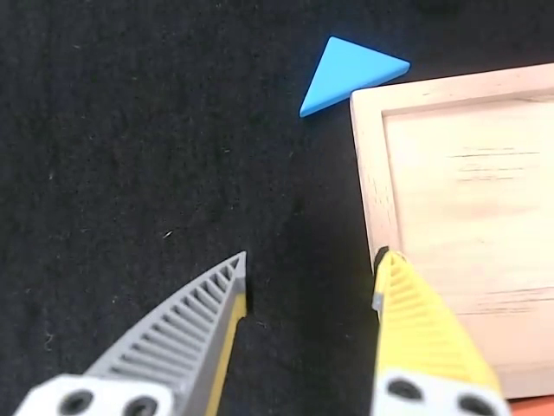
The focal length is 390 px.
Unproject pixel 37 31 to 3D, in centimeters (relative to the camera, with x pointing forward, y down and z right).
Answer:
(18.0, -7.8, -10.5)

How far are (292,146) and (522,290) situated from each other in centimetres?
10.4

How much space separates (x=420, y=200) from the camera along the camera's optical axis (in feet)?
0.503

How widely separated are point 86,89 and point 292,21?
0.096m

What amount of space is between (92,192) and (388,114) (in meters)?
0.128

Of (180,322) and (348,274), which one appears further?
(348,274)

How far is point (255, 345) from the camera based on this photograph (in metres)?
0.161

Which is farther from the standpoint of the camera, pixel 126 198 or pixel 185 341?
pixel 126 198

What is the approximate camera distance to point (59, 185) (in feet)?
0.567

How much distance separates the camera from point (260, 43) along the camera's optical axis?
17.4cm

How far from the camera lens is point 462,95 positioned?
0.154 m

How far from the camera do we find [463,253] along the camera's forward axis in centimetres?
15.0

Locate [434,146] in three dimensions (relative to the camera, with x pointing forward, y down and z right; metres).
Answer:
(0.155, -0.022, 0.065)

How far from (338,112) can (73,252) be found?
12.8 centimetres

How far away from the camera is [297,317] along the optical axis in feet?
0.529

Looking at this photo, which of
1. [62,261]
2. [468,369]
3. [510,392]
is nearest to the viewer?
[468,369]

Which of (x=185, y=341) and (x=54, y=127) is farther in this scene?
(x=54, y=127)

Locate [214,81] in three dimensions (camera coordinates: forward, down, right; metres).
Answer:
(0.174, -0.054, -0.024)

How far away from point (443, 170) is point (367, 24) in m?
0.070

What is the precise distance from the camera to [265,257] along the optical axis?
0.540ft

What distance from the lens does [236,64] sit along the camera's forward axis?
0.174 metres

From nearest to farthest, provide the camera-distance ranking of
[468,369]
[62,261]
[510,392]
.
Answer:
[468,369], [510,392], [62,261]

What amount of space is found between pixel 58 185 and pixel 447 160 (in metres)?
0.163
